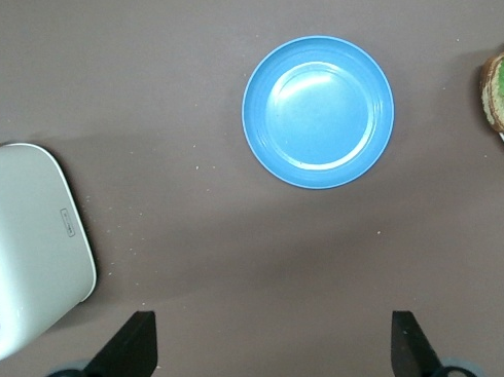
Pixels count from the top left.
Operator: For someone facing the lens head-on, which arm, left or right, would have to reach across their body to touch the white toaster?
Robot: left
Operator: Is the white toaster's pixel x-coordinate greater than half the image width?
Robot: no
